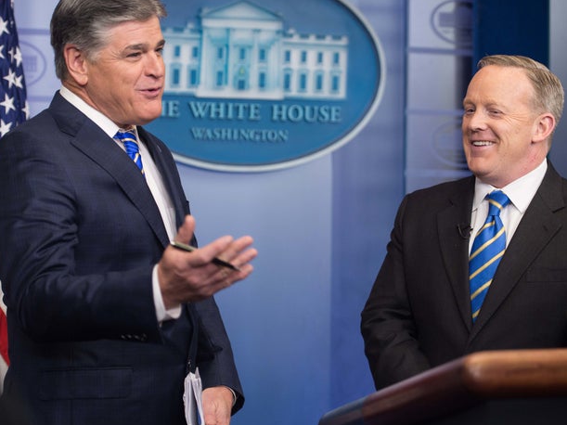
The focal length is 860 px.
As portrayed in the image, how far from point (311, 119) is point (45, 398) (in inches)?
89.6

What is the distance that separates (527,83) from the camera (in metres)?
2.35

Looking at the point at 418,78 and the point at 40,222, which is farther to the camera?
the point at 418,78

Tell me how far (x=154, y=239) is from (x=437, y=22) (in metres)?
2.47

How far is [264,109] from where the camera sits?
3.85 metres

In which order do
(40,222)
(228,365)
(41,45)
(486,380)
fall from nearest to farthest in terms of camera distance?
(486,380) < (40,222) < (228,365) < (41,45)

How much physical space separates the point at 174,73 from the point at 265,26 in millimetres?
461

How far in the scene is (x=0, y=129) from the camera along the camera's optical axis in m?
3.25

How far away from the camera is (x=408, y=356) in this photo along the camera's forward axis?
2243mm

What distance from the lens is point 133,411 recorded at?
187cm

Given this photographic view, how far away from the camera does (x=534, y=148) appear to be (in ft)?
7.73

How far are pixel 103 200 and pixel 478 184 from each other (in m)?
1.11

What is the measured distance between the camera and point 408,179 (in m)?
3.93

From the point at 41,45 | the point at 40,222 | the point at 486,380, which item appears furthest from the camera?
the point at 41,45

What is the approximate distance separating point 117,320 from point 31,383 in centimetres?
41

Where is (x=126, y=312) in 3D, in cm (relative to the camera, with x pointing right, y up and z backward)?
(-29, -18, -157)

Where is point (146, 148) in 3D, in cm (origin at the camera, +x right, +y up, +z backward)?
(-35, 16, -216)

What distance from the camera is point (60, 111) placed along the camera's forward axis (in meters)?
1.96

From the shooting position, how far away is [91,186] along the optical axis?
6.01 feet

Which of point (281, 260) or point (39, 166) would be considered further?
point (281, 260)

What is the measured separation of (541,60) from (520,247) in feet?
5.62

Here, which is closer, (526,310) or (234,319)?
(526,310)

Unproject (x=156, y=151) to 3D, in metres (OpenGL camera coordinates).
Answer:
(-0.32, 0.15, -2.15)
